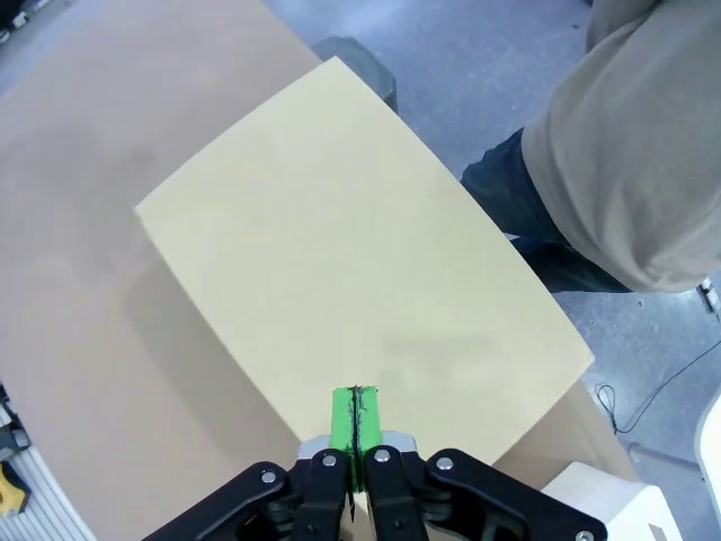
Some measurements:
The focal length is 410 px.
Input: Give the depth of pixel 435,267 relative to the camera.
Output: 0.278 m.
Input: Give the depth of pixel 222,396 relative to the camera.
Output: 0.414 m.
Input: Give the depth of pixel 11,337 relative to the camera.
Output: 0.489 m.
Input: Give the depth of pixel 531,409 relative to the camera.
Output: 0.254 m.
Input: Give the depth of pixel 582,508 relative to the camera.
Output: 0.283 m.
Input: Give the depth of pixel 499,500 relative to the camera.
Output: 0.078 m.
